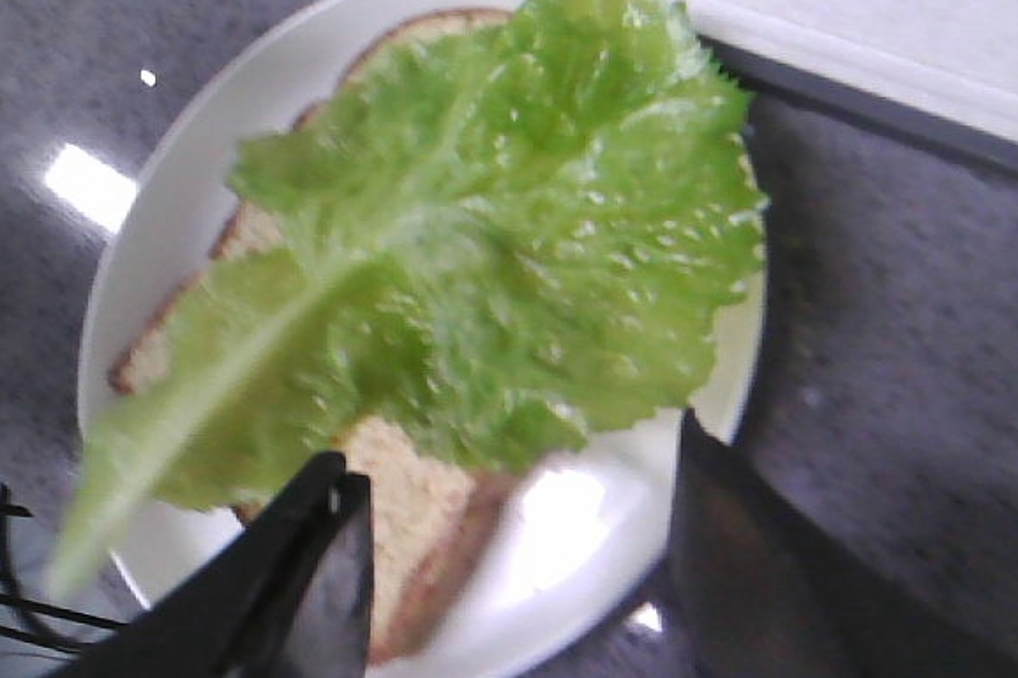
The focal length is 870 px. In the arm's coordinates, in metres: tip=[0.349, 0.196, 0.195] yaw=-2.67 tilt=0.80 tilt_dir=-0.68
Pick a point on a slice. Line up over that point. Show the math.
Slice: pixel (419, 523)
Going straight down, the gripper lands at: (644, 535)
Gap right in the picture ~ -0.048 m
Gap up in the picture ~ 0.004 m
Picture right, in the arm's axes = (cos(yaw), sin(yaw)) = (cos(-2.67), sin(-2.67)) = (-0.891, -0.454)
Picture up, in the arm's axes = (-sin(yaw), cos(yaw)) = (0.454, -0.891)
Move = gap right * picture right + gap up * picture up = -0.048 * (-0.891, -0.454) + 0.004 * (0.454, -0.891) = (0.045, 0.018) m
New position = tip + move = (0.349, 0.196) + (0.045, 0.018) = (0.394, 0.214) m
Distance to move = sqrt(0.045**2 + 0.018**2) = 0.048 m
Lined up already (within 0.02 m)? 0.048 >= 0.02, so no
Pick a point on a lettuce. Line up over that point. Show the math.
Lettuce: pixel (505, 239)
Going straight down, the gripper lands at: (644, 535)
Gap right in the picture ~ -0.017 m
Gap up in the picture ~ 0.056 m
Picture right, in the arm's axes = (cos(yaw), sin(yaw)) = (cos(-2.67), sin(-2.67)) = (-0.891, -0.454)
Picture up, in the arm's axes = (-sin(yaw), cos(yaw)) = (0.454, -0.891)
Move = gap right * picture right + gap up * picture up = -0.017 * (-0.891, -0.454) + 0.056 * (0.454, -0.891) = (0.041, -0.042) m
New position = tip + move = (0.349, 0.196) + (0.041, -0.042) = (0.390, 0.154) m
Distance to move = sqrt(0.041**2 + (-0.042)**2) = 0.059 m
Lined up already (within 0.02 m)? 0.059 >= 0.02, so no
